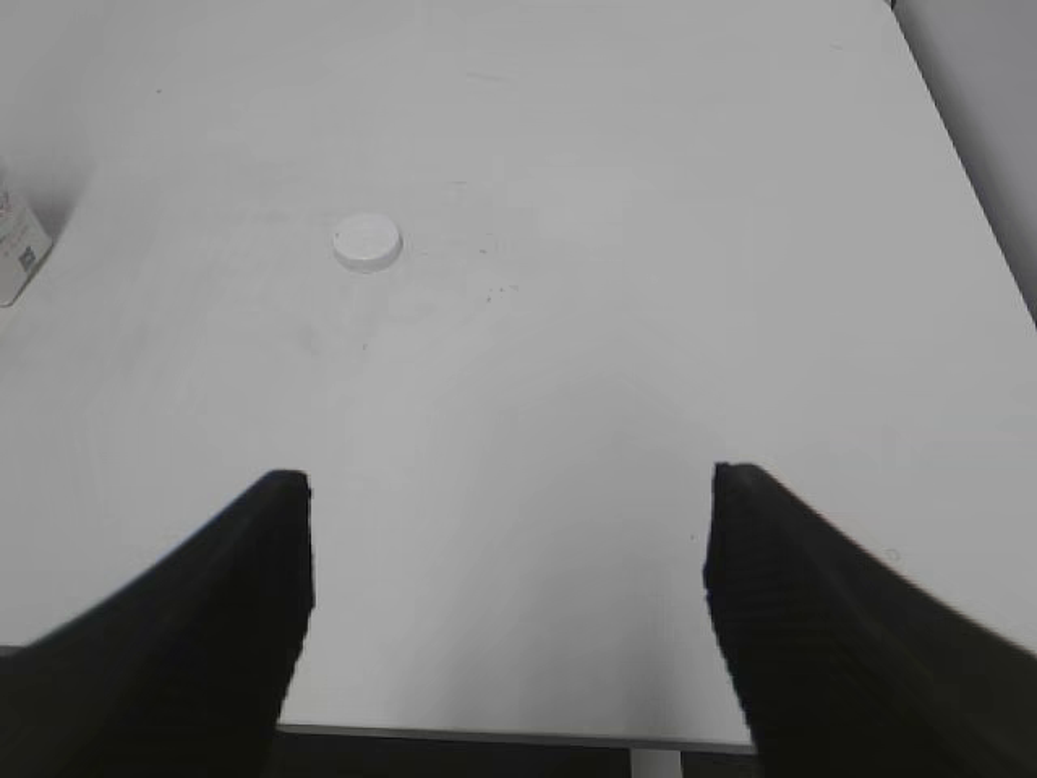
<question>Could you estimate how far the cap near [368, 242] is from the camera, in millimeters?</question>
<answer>That's 472 mm.</answer>
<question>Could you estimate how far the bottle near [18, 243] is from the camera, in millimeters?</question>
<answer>That's 440 mm.</answer>
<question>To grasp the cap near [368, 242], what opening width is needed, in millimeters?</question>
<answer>42 mm</answer>
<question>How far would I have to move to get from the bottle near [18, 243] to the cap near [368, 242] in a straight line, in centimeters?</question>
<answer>I get 18.8 cm.</answer>
